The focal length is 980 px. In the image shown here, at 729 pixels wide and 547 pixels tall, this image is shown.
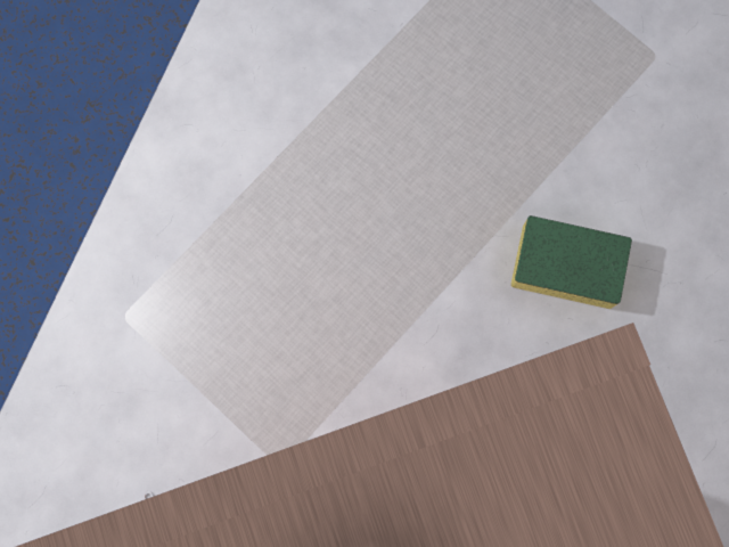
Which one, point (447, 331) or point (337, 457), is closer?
point (337, 457)

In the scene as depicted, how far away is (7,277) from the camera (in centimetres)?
199.3

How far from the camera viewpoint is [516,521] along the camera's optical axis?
35.5 centimetres

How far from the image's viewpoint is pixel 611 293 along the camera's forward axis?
38.54 inches

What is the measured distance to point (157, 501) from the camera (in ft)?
1.176

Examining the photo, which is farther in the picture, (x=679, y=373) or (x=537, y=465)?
(x=679, y=373)

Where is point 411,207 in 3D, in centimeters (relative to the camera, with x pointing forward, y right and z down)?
(104.0, 5.0, -7.0)

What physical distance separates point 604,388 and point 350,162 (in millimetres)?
715

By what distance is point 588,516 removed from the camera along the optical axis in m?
0.354

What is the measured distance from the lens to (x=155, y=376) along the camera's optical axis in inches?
39.88

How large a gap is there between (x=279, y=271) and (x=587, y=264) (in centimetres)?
31.7

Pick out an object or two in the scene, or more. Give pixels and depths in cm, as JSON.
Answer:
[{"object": "sponge", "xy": [571, 262], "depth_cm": 98.6}]

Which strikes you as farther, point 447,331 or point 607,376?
point 447,331

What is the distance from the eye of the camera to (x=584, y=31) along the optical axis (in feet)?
3.522

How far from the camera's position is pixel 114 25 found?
6.857 ft

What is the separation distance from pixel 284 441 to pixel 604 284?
360 millimetres

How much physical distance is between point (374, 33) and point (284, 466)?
794mm

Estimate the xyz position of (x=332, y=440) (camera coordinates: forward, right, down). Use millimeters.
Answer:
(361, -12, 61)
